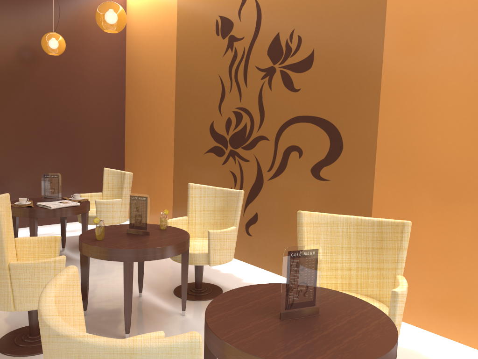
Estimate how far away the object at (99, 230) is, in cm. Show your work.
Edge pixels: (98, 217), (101, 240)
Actual span ≈ 17.2 cm
Span in pixels = √((101 − 98)² + (240 − 217)²) = 23 px
Focal length ≈ 410 px
Distance = focal length × actual span ÷ span in pixels = 410 × 17.2 ÷ 23 = 306.6 cm
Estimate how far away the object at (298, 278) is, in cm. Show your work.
Edge pixels: (302, 245), (299, 318)
Actual span ≈ 33.5 cm
Span in pixels = √((302 − 299)² + (318 − 245)²) = 73 px
Distance = focal length × actual span ÷ span in pixels = 410 × 33.5 ÷ 73 = 188.2 cm
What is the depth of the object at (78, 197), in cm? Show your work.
Edge pixels: (69, 198), (86, 199)
Actual span ≈ 20.9 cm
Span in pixels = √((86 − 69)² + (199 − 198)²) = 17 px
Distance = focal length × actual span ÷ span in pixels = 410 × 20.9 ÷ 17 = 504.1 cm
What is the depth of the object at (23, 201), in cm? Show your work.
Edge pixels: (15, 202), (31, 202)
Actual span ≈ 17.6 cm
Span in pixels = 31 − 15 = 16 px
Distance = focal length × actual span ÷ span in pixels = 410 × 17.6 ÷ 16 = 451.0 cm
